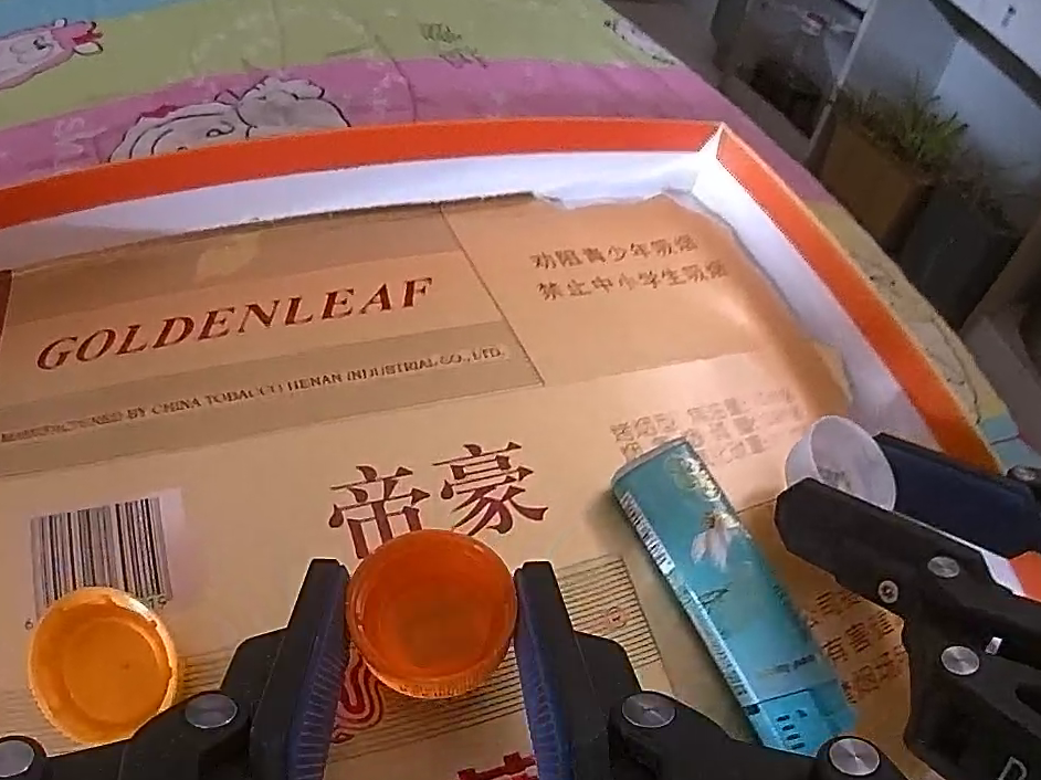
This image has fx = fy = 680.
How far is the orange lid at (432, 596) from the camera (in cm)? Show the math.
True span: about 3.1 cm
Edges: (432, 530), (432, 697)
Span in the image = 697 - 530 = 167 px
Depth = focal length * true span / span in the image = 680 * 3.1 / 167 = 12.6 cm
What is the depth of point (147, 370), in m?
0.168
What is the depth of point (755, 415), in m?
0.181
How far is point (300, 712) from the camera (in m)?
0.080
